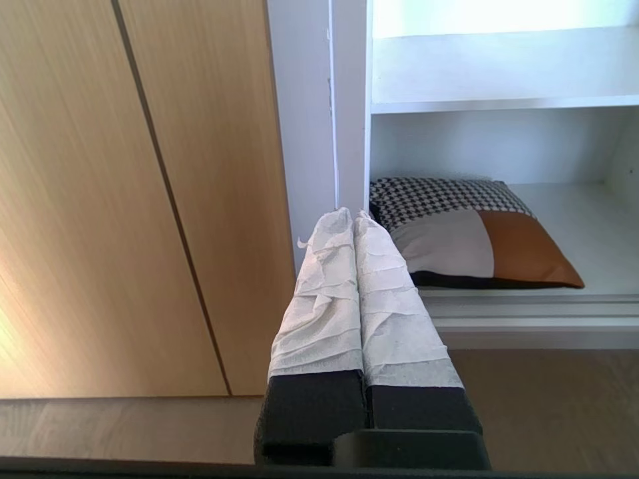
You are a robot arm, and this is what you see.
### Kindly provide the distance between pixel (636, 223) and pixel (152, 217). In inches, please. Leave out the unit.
48.6

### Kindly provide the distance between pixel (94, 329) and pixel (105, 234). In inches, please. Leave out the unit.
9.0

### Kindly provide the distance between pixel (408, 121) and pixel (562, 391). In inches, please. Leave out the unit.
30.9

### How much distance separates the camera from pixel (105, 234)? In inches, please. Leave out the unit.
24.7

